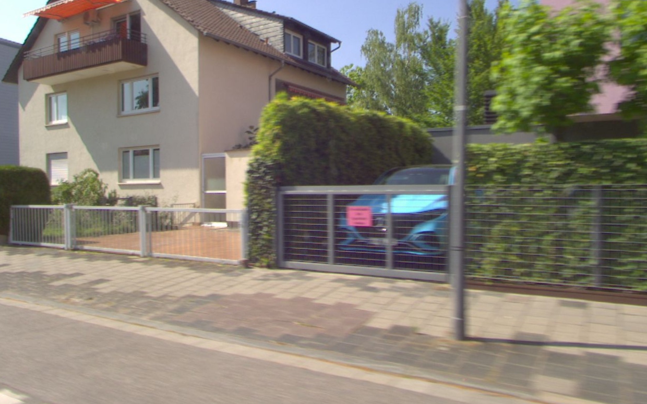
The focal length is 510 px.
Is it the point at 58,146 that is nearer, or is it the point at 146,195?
the point at 146,195

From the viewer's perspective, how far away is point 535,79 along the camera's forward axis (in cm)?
674

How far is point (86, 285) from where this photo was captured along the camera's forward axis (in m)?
8.00

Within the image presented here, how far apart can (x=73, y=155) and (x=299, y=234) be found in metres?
17.9

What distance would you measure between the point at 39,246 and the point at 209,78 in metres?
9.48

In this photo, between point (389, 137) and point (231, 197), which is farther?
point (231, 197)

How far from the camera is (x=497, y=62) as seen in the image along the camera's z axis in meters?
7.41

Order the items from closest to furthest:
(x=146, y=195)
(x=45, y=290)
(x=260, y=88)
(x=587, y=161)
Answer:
1. (x=587, y=161)
2. (x=45, y=290)
3. (x=146, y=195)
4. (x=260, y=88)

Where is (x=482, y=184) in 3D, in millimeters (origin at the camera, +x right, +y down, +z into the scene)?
(2162, -228, 7144)

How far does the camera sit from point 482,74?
19020mm

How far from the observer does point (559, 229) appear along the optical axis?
6.76 meters

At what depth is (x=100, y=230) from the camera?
15.8m

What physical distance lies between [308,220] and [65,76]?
17.7m

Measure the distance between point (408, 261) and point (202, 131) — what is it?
1208 centimetres

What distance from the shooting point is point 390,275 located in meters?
7.89

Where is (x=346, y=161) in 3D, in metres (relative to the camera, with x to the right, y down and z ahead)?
(0.47, -0.79, 10.58)

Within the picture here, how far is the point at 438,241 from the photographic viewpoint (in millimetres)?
7791

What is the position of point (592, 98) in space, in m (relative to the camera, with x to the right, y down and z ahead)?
(3.47, -1.29, 6.85)

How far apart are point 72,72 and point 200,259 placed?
15.5 meters

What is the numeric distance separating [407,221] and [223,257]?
4.05 metres

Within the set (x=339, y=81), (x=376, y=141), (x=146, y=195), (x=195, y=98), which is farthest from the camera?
(x=339, y=81)

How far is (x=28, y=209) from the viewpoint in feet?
42.8

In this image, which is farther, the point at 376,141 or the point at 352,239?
the point at 376,141
